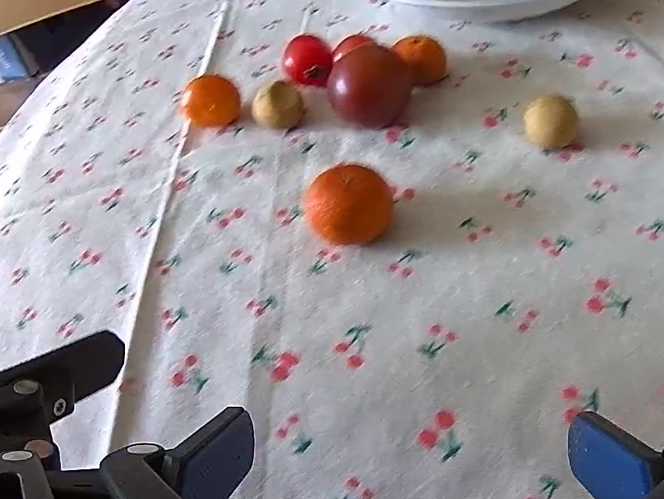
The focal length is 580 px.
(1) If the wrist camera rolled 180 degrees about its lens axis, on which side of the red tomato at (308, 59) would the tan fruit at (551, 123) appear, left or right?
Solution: Left.
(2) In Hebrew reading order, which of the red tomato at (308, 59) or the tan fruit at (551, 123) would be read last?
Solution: The red tomato.
